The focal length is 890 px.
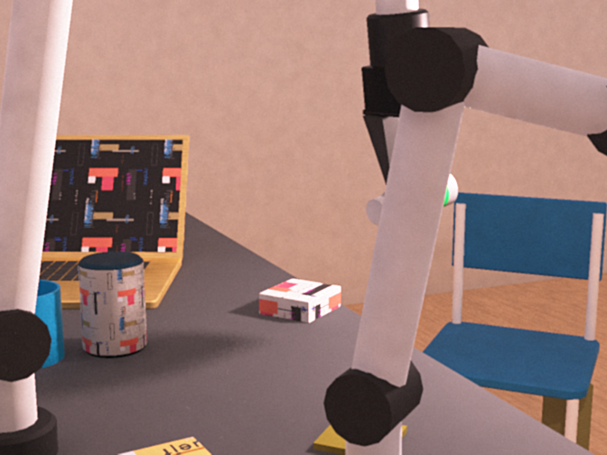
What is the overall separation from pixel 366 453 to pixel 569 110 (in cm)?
27.1

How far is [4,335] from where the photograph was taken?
726 mm

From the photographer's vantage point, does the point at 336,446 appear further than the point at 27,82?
Yes

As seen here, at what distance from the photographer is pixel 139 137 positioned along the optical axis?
4.937 feet

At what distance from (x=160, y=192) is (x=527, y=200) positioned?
1.350 meters

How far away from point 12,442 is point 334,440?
0.277 meters

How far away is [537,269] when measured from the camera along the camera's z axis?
99.70 inches

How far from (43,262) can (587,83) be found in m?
1.028

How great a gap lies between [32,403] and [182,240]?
0.688 m

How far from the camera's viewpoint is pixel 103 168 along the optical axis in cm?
148.5

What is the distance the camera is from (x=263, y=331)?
1.113 m

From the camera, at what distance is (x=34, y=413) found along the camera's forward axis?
0.772 meters

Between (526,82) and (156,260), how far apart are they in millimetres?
943

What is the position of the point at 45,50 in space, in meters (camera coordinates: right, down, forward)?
(-0.207, -0.142, 0.716)

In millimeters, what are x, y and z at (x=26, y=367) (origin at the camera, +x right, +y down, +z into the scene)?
(-230, 117, 742)

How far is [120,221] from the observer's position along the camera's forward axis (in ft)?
4.764

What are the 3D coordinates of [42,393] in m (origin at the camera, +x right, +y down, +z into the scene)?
(-0.269, 0.171, 0.924)

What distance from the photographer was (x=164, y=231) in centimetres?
144.5

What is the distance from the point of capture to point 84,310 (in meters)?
1.019
